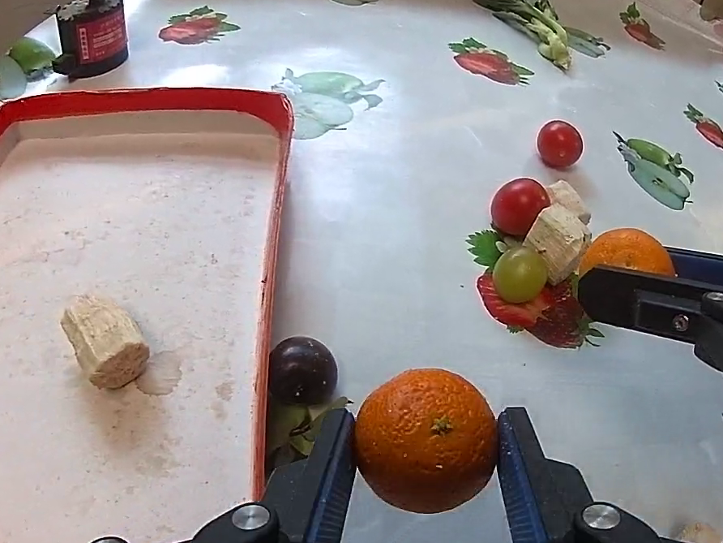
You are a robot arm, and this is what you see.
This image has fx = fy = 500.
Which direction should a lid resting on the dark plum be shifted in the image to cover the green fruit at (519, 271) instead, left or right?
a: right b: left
a: right
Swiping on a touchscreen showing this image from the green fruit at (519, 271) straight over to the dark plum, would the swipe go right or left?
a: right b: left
b: left
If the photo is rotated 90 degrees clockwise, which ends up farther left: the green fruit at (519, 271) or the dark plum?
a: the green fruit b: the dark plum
b: the dark plum
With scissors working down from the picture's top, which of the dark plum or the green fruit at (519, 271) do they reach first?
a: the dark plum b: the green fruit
b: the green fruit
